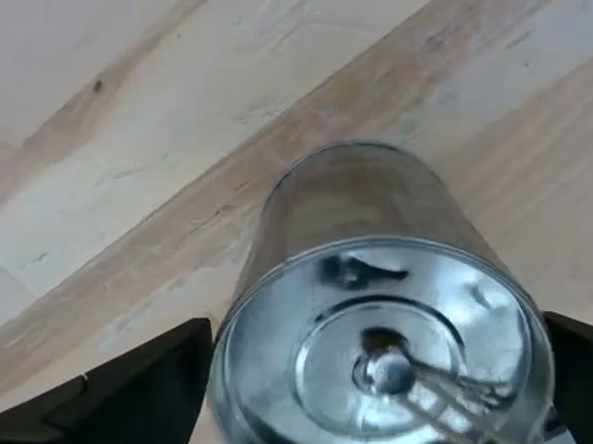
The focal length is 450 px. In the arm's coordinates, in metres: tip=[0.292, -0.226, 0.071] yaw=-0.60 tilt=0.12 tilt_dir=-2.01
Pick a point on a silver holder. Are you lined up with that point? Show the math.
Silver holder: at (378, 317)
Spot straight below the gripper: (367, 330)
Gap right in the image ≈ 0.000 m
Gap up in the image ≈ 0.012 m
Image right, in the arm's axes = (cos(yaw), sin(yaw)) = (cos(-0.60), sin(-0.60)) = (0.825, -0.565)
Image up, in the arm's axes = (-sin(yaw), cos(yaw)) = (0.565, 0.825)
Move = gap right × image right + gap up × image up = 0.000 × (0.825, -0.565) + 0.012 × (0.565, 0.825) = (0.007, 0.010) m
Target = tip + move = (0.292, -0.226) + (0.007, 0.010) = (0.299, -0.216) m
Distance to move = √(0.007² + 0.010²) = 0.012 m
Lined up (within 0.02 m)? 0.012 < 0.02, so yes
